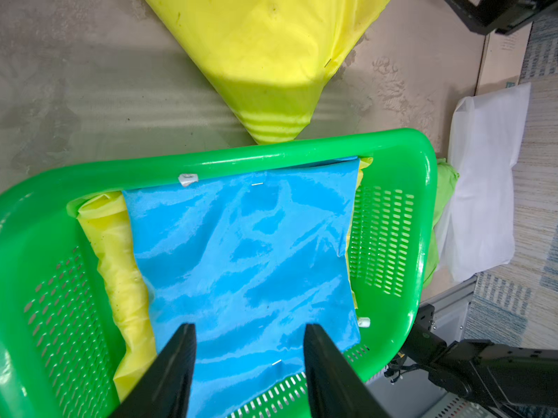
Q1. How much more depth does point (199, 239) have than point (220, 154)?
A1. 4.9 cm

Q2. Which one is closer up, point (46, 338) or point (68, 322)?
A2. Point (46, 338)

Q3. How do point (482, 322) and point (268, 381) compare, which is closer to the camera?
A3. Point (268, 381)

Q4. Please tell me the depth of point (498, 154) as seen from the camera.
A4. 46.5 cm

Q5. Point (220, 154) from point (498, 154), distance?
A5. 54.4 cm

